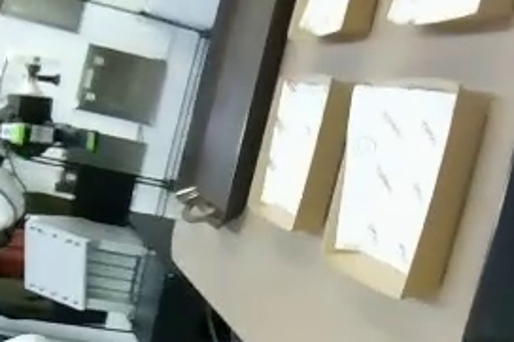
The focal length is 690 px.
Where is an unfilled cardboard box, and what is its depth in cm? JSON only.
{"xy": [307, 138], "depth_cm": 62.2}
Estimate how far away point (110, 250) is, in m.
1.978
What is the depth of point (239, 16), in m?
0.986
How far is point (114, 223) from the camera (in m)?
2.412
